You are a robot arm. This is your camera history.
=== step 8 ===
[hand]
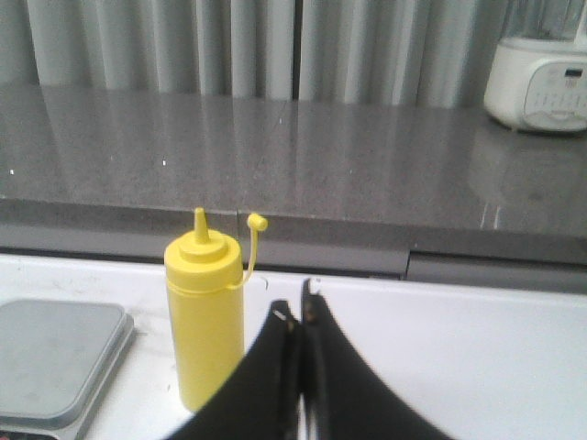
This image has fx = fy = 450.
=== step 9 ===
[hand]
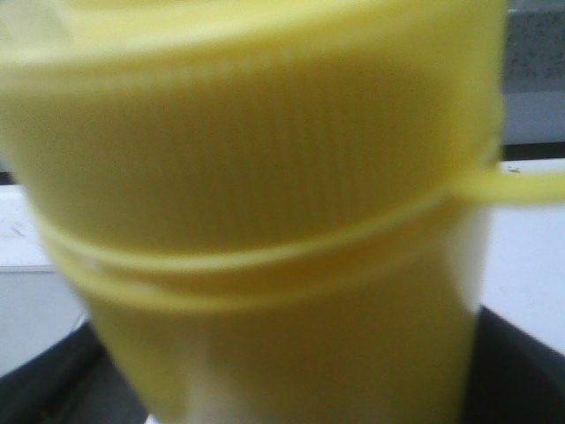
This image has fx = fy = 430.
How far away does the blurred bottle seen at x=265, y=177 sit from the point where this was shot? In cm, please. 19.6
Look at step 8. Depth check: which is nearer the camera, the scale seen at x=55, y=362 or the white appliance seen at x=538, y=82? scale
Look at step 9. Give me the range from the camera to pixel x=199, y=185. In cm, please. 20.0
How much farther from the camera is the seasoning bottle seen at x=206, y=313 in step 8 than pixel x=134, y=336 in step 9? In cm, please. 25.3
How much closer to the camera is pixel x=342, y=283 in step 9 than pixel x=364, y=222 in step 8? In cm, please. 39.9
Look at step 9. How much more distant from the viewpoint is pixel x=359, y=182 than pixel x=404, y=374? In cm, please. 11.3
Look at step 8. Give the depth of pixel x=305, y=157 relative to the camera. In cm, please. 76.6
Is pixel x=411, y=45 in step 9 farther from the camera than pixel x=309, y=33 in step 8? no
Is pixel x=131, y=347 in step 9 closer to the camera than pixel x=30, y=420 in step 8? yes
